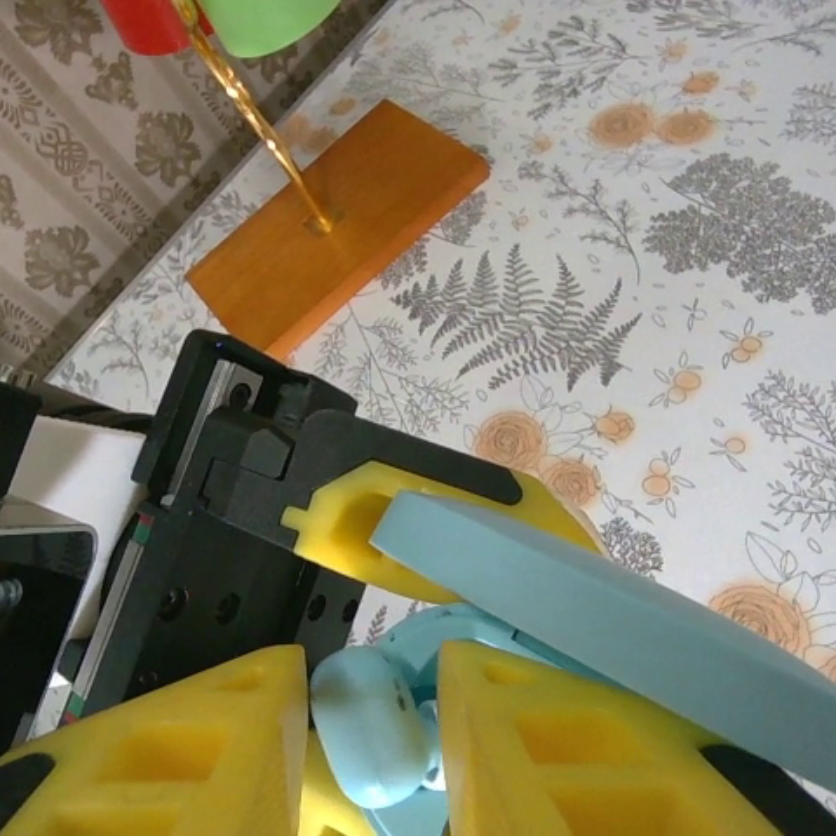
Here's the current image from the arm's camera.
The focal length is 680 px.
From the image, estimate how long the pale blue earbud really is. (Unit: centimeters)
2.2cm.
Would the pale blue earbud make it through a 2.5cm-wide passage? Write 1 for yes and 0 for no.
1
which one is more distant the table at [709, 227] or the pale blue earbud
The table.
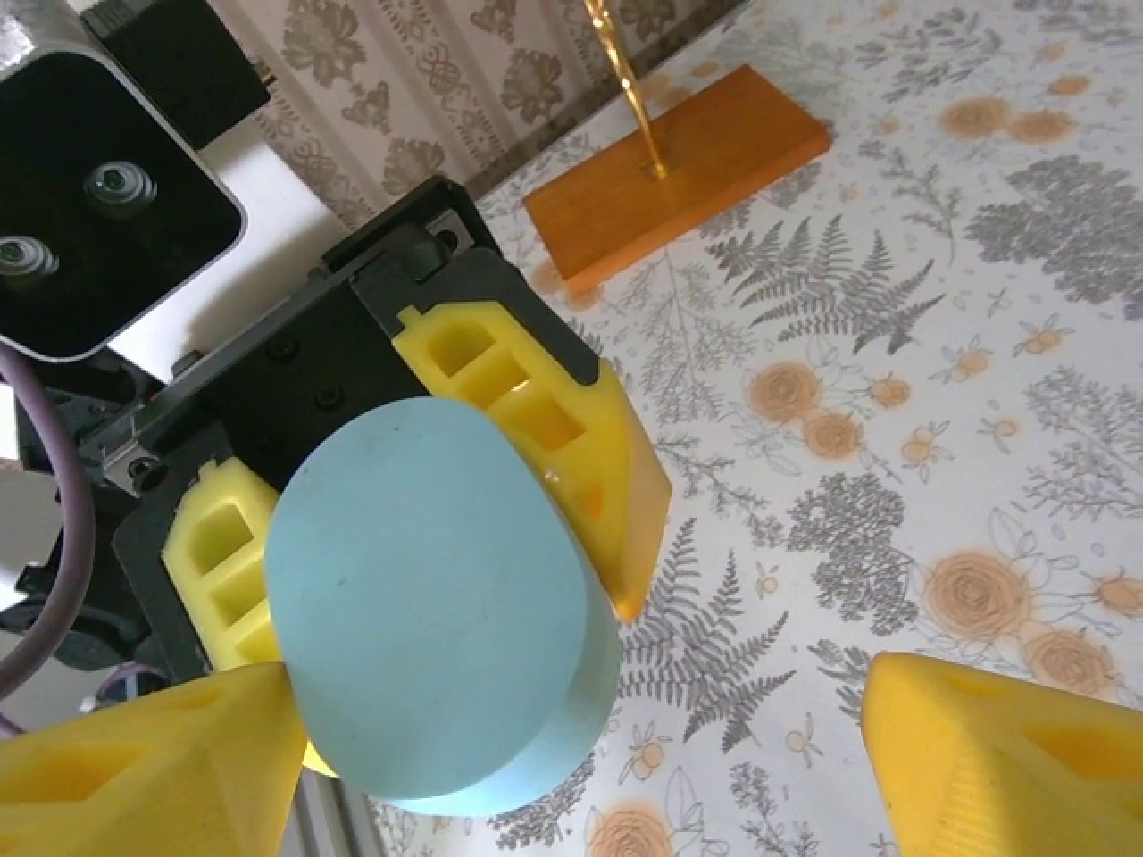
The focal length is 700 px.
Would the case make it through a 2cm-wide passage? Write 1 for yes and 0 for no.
0
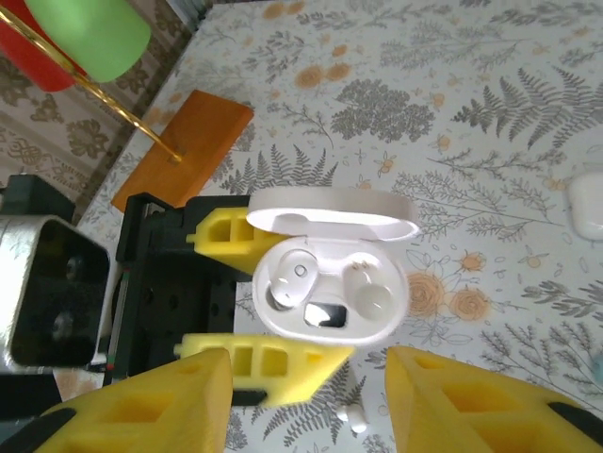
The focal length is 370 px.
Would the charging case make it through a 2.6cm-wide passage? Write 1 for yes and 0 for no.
0
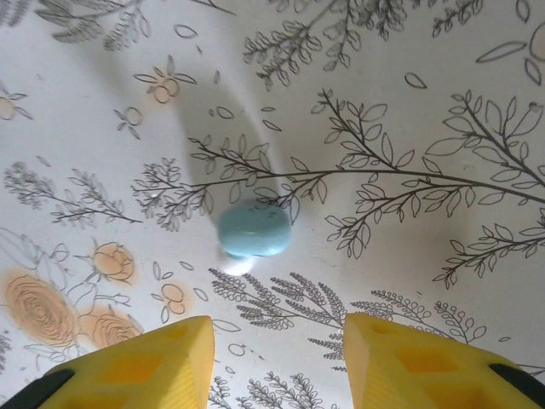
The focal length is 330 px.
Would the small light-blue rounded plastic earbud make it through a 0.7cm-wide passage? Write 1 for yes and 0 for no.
0
